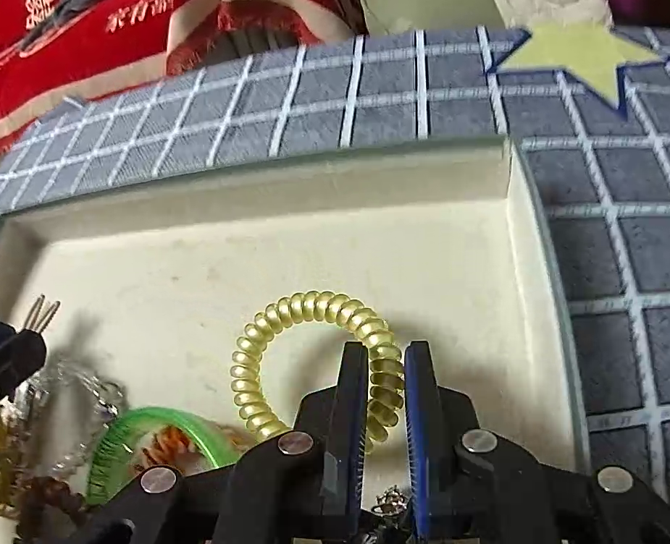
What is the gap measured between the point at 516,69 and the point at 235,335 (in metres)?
0.202

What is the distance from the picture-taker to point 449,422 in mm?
87

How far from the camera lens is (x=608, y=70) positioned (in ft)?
0.660

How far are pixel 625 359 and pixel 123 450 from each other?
0.584 ft

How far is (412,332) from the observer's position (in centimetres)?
15.4

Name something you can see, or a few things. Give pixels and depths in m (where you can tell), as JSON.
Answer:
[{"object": "yellow spiral hair tie", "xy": [308, 351]}, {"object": "tray", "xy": [249, 200], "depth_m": 0.190}]

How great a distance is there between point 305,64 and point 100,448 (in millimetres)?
243

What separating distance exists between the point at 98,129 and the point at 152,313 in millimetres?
200

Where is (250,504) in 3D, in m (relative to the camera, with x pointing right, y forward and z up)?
(-0.014, 0.064, -0.037)

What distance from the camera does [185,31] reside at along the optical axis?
2.274 feet

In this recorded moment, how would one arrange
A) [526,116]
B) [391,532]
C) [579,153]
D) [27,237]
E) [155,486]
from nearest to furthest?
[155,486] → [391,532] → [579,153] → [526,116] → [27,237]

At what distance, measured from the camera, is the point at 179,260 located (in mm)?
199

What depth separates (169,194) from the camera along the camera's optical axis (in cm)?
19.3

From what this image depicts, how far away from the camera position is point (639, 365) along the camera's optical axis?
124 mm

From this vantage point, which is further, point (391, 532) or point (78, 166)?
point (78, 166)

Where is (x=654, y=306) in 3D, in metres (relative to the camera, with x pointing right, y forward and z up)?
(0.115, 0.132, -0.014)

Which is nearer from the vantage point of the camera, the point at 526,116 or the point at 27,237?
the point at 526,116

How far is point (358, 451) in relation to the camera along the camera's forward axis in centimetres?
8.0
